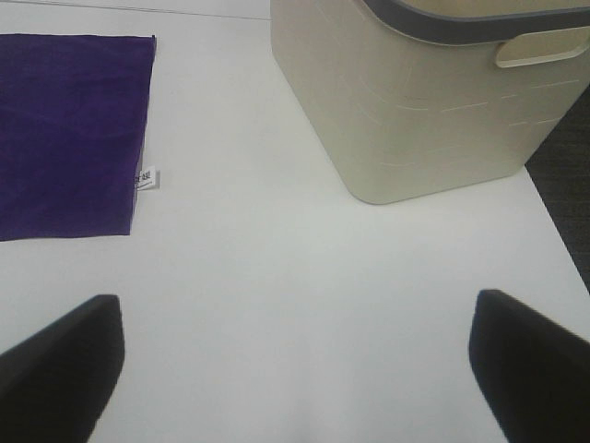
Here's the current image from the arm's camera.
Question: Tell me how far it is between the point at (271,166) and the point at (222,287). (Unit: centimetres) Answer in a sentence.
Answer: From the point at (271,166) to the point at (222,287) it is 14.9 centimetres.

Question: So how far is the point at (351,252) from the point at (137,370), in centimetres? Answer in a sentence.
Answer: The segment joining the point at (351,252) and the point at (137,370) has a length of 20.3 centimetres.

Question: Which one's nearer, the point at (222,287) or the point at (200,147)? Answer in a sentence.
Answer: For the point at (222,287) versus the point at (200,147), closer to the camera is the point at (222,287).

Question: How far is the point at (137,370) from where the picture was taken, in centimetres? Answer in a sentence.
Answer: From where the picture was taken, the point at (137,370) is about 34.4 centimetres away.

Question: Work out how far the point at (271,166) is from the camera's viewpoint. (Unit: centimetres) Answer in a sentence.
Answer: The distance from the camera to the point at (271,166) is 48.5 centimetres.

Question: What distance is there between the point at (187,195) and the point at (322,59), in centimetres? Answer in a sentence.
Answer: The direct distance between the point at (187,195) and the point at (322,59) works out to 18.5 centimetres.

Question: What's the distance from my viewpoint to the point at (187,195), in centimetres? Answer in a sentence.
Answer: The point at (187,195) lies at roughly 45.1 centimetres from the camera.

